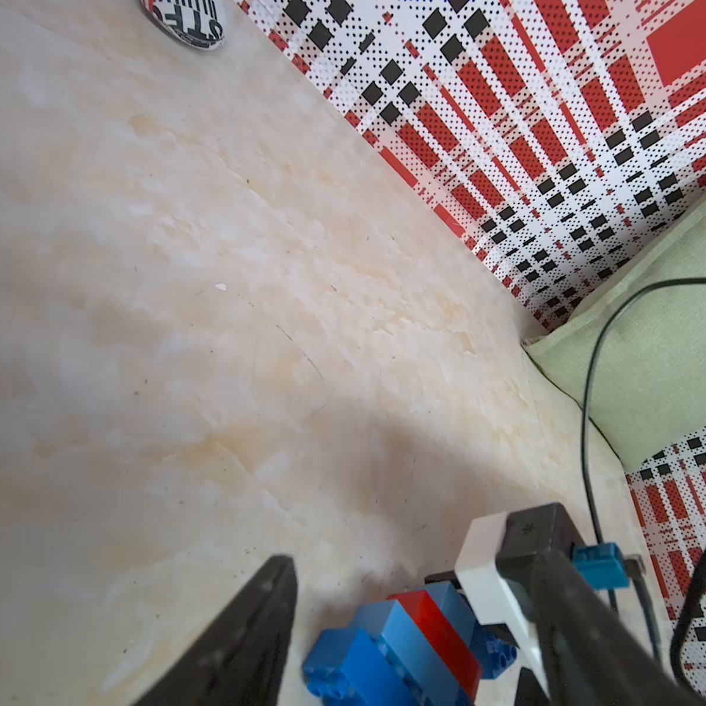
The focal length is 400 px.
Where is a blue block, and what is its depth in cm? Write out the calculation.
Pixel: (381, 619)
Edges: (396, 671), (428, 641)
Span in the image = sqrt((428 - 396)^2 + (671 - 641)^2) = 44 px
Actual span ≈ 2.2 cm
Distance from the camera = focal length * actual span / span in the image = 400 * 2.2 / 44 = 20.0 cm
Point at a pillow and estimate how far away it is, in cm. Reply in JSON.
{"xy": [695, 342], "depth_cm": 58.4}
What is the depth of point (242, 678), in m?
0.068
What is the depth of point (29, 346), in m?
0.167
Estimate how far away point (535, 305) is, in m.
0.771
